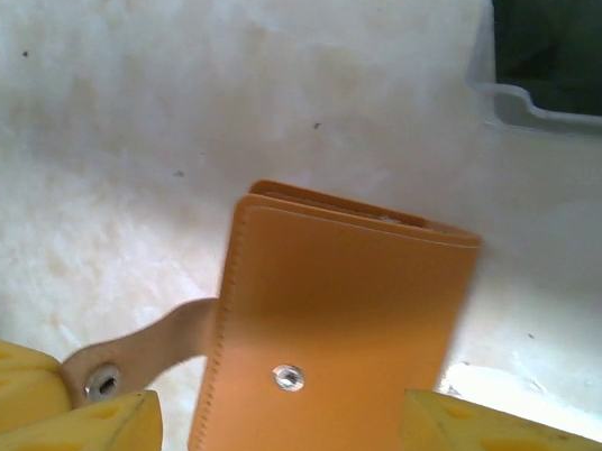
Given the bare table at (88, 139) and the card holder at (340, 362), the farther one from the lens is the bare table.
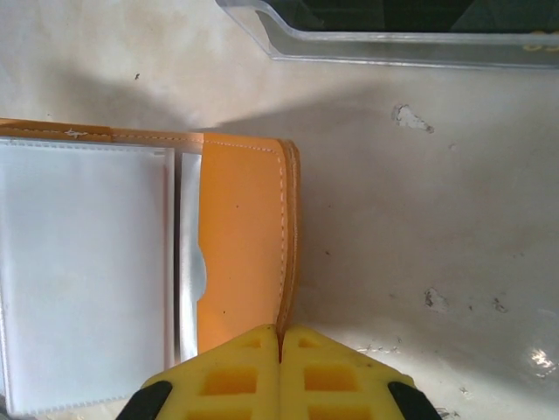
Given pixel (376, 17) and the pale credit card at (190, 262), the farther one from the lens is the pale credit card at (190, 262).
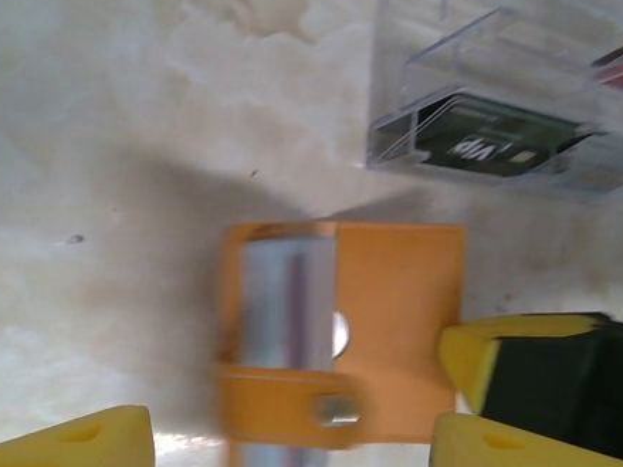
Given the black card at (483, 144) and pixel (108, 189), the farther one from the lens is the black card at (483, 144).
